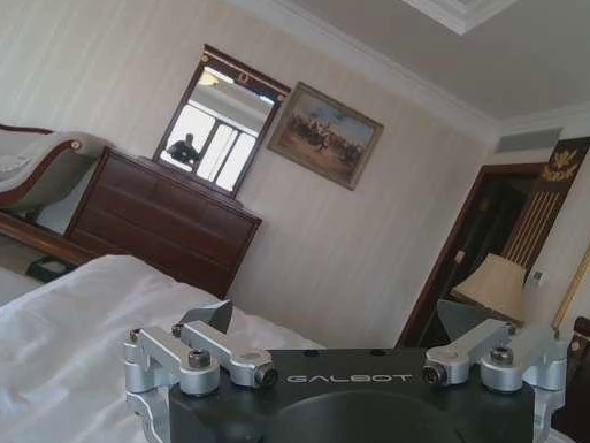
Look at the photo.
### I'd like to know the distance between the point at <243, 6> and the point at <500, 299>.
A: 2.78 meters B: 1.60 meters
A

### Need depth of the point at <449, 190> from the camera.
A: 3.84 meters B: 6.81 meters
A

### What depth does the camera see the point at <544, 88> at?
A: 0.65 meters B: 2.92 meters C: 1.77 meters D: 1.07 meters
B

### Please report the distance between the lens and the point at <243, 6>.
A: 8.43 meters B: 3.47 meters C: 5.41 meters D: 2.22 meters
B

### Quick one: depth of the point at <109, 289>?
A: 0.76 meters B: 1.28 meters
B

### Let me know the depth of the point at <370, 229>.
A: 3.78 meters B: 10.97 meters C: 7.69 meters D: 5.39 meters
A

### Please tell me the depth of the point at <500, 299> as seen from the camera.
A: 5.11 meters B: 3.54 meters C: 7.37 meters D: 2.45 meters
D

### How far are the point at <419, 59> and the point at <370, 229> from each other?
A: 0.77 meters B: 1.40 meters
B

